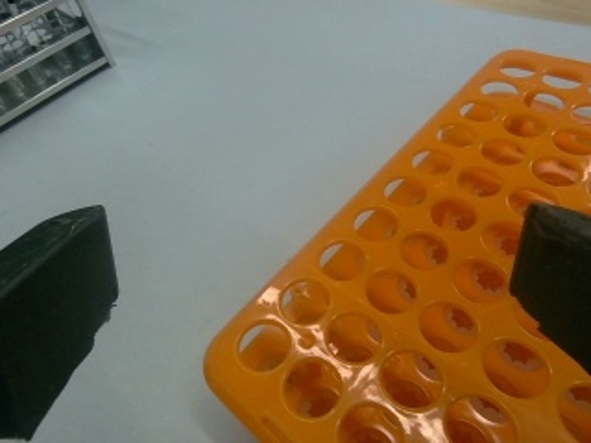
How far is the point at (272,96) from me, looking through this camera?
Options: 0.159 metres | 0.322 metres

0.322 metres

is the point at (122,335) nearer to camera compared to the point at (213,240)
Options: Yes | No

Yes

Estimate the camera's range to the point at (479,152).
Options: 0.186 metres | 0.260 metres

0.186 metres

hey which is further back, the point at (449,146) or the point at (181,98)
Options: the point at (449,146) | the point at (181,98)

the point at (181,98)

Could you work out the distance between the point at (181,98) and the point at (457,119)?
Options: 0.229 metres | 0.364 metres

0.229 metres

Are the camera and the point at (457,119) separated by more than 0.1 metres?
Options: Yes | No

Yes

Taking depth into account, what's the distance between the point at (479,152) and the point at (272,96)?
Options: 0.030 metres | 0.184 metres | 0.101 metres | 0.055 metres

0.184 metres

